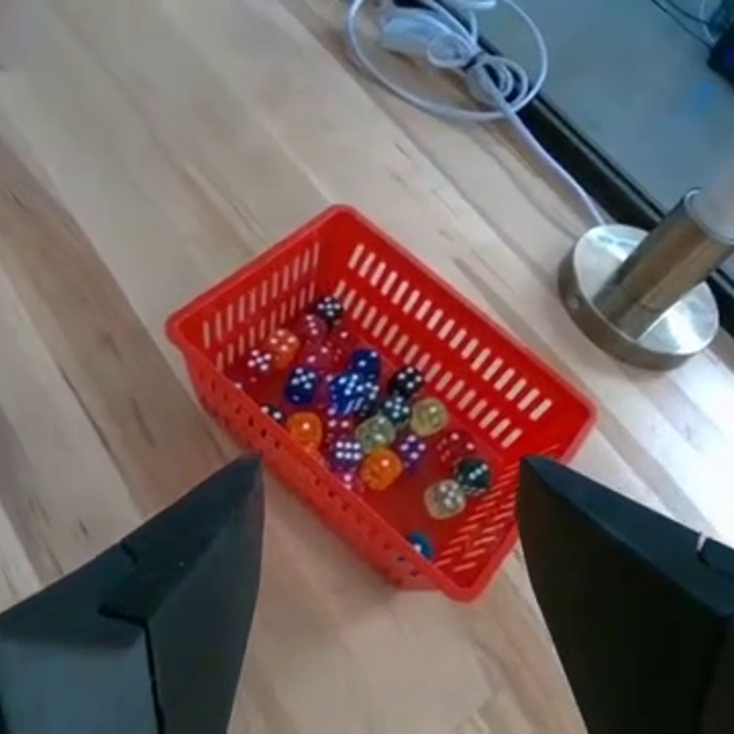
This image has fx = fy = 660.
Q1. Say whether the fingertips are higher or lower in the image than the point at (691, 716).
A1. higher

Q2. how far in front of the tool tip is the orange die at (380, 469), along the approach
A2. 16.3 cm

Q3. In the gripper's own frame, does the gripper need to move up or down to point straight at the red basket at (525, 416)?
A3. down

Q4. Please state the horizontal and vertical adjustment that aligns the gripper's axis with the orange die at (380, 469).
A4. right by 0.8 cm; down by 9.1 cm

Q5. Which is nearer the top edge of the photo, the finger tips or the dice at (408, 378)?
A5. the dice at (408, 378)

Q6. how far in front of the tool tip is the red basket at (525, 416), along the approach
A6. 18.2 cm

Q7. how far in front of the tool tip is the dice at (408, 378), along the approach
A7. 19.9 cm

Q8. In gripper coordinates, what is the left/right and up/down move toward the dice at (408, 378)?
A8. right by 2.3 cm; down by 6.1 cm

